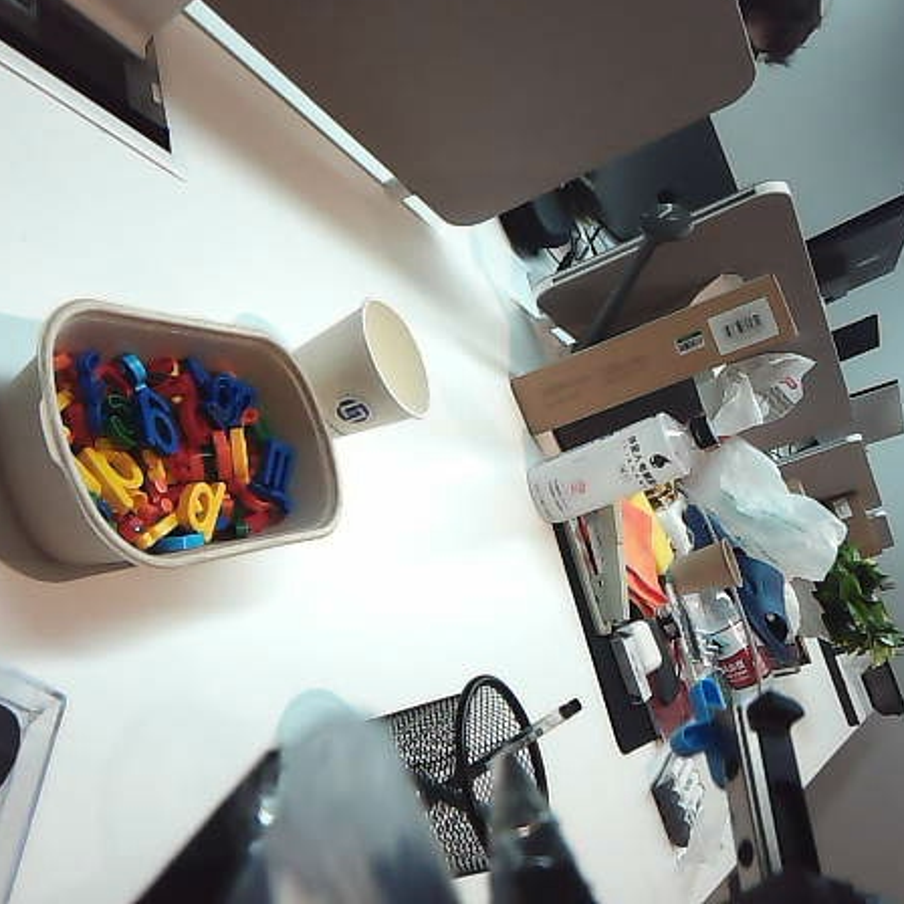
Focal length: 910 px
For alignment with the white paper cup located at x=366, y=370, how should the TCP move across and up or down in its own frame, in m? 0.057 meters to the left / 0.138 meters down
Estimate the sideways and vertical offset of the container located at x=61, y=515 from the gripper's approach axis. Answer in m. 0.146 meters to the left / 0.114 meters down
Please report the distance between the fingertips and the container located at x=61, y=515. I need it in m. Roughly 0.281 meters
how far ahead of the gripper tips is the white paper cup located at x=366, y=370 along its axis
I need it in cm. Roughly 38.6 centimeters
